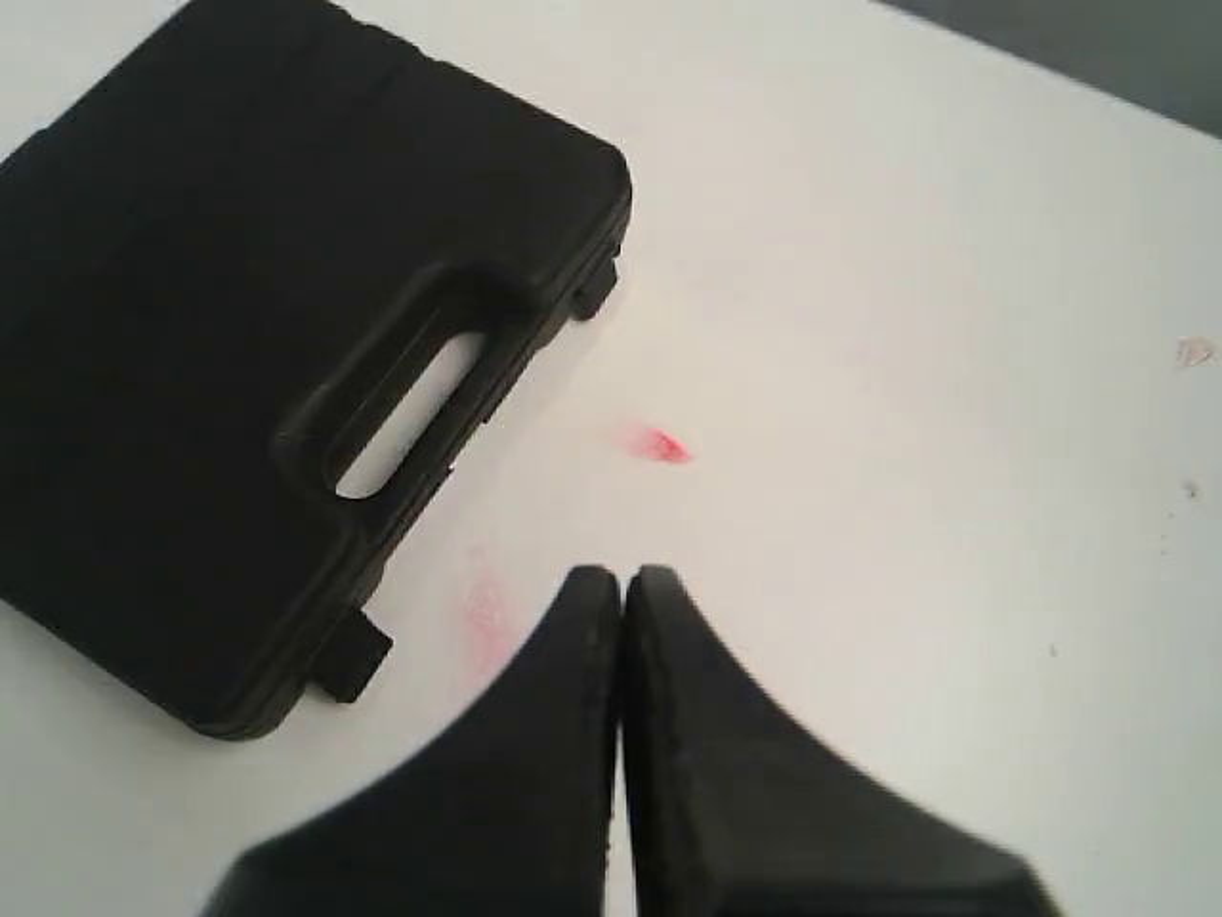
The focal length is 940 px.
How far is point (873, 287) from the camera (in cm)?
44.6
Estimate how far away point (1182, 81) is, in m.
0.549
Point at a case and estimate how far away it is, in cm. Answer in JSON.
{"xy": [252, 234], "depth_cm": 37.6}
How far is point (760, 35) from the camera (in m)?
0.509
